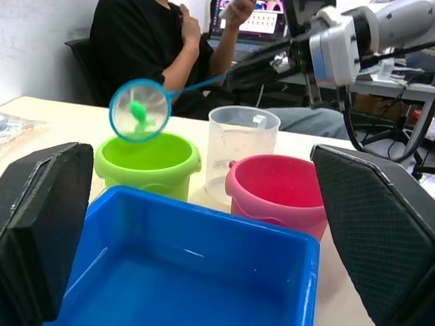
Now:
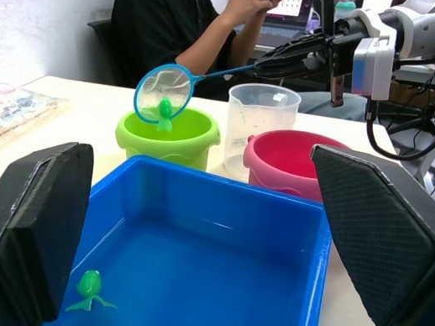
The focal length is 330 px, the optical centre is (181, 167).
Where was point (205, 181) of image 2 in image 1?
[187, 211]
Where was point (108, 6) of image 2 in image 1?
[86, 25]
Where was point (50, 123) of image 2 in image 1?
[26, 147]
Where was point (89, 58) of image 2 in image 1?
[67, 77]
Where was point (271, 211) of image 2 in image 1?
[255, 242]
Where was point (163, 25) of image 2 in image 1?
[141, 44]
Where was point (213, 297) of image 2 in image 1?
out of view
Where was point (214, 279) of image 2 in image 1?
[199, 315]
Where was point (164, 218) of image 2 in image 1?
[145, 250]
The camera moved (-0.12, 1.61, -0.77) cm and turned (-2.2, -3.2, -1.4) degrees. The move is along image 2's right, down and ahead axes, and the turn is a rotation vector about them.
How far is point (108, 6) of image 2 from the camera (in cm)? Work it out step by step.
In image 1: (86, 25)
Lens distortion: small
Corrected for the turn = (86, 25) rotated by (2.2, 3.2, 1.4) degrees = (108, 10)
Shift in y = 10 - 6 = 4 px, too small to triangulate
Depth ≈ 103.0 cm
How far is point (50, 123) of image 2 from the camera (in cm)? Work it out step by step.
In image 1: (26, 147)
Lens distortion: small
Corrected for the turn = (26, 147) rotated by (2.2, 3.2, 1.4) degrees = (48, 131)
Shift in y = 131 - 123 = 8 px, too small to triangulate
Depth ≈ 58.5 cm
